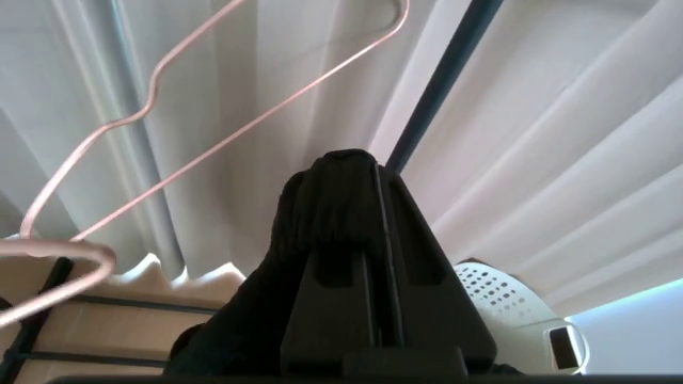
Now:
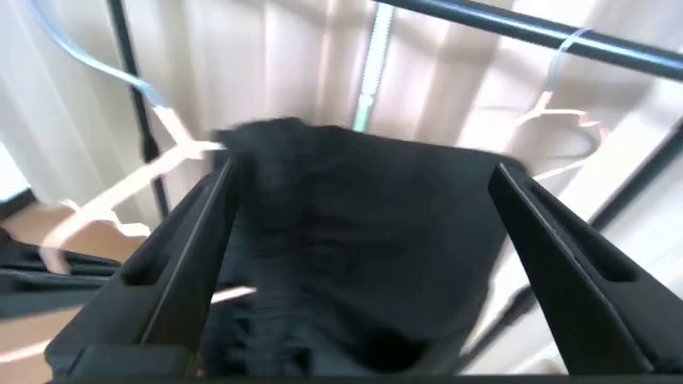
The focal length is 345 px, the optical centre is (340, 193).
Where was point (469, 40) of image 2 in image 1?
out of view
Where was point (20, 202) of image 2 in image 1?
out of view
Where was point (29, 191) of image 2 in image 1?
out of view
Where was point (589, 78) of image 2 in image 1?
out of view
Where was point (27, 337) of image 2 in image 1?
out of view
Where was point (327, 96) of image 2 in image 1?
out of view
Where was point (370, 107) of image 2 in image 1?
out of view
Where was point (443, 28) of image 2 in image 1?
out of view
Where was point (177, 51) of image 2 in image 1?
out of view
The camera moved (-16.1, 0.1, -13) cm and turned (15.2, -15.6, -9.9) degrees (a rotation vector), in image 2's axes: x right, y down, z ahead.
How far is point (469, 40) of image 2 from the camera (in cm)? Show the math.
In image 1: out of view, so can't triangulate
Depth by eye: about 51.0 cm
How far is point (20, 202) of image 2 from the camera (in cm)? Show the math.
In image 1: out of view, so can't triangulate
Depth by eye: about 128.8 cm
